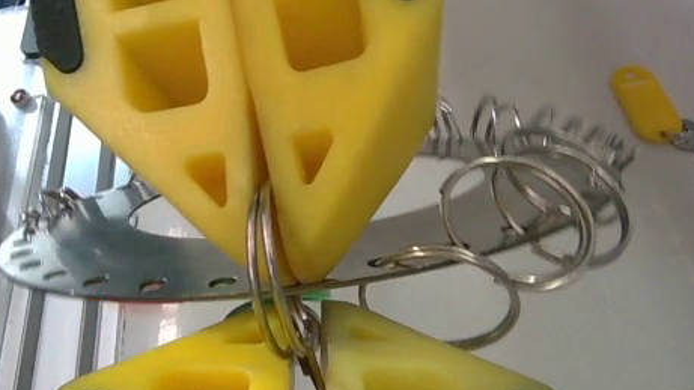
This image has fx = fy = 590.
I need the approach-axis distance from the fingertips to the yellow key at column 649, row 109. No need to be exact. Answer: 20 centimeters
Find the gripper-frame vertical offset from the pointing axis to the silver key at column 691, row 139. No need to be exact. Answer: 7 centimeters down
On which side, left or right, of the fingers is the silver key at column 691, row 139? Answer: right
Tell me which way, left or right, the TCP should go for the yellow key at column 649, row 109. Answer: right
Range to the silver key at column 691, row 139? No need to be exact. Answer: 29 centimeters
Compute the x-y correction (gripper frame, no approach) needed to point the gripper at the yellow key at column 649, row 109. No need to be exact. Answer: 17 centimeters right, then 6 centimeters down
